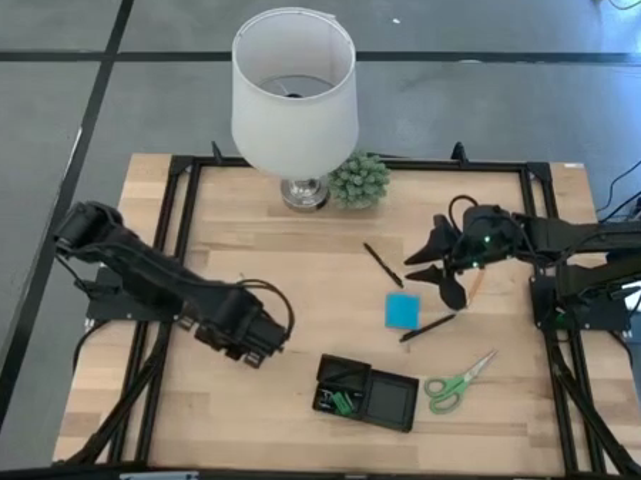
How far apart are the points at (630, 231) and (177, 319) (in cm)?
79.1
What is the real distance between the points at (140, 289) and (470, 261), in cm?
63.2
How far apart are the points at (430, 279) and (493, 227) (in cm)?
18.5
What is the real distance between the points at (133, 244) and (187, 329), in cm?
24.9
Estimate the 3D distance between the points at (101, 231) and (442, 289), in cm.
56.3
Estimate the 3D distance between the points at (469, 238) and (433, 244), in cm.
7.4
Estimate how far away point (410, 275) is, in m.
0.87
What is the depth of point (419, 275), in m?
0.86
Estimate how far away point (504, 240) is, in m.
0.76
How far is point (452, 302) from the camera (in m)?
0.80
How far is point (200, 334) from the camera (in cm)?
85.9
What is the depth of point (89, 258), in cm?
66.9
